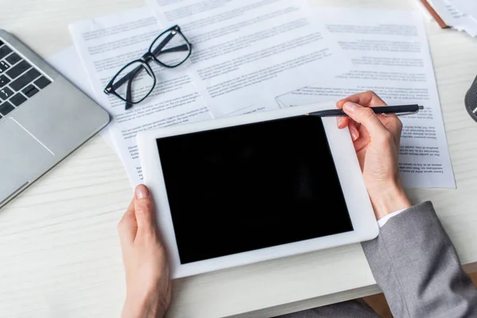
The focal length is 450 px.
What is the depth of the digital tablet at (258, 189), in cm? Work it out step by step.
Edges: (155, 207), (360, 166)
Real span ≈ 28.0 cm
Apparent span = √((360 − 155)² + (207 − 166)²) = 209 px
Depth = focal length × real span ÷ apparent span = 450 × 28.0 ÷ 209 = 60.3 cm
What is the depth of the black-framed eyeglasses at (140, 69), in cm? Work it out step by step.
Edges: (106, 94), (180, 28)
Real span ≈ 16.5 cm
Apparent span = √((180 − 106)² + (94 − 28)²) = 99 px
Depth = focal length × real span ÷ apparent span = 450 × 16.5 ÷ 99 = 75.0 cm
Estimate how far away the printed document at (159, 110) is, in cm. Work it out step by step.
Edges: (75, 23), (143, 182)
Real span ≈ 28.5 cm
Apparent span = √((143 − 75)² + (182 − 23)²) = 173 px
Depth = focal length × real span ÷ apparent span = 450 × 28.5 ÷ 173 = 74.1 cm
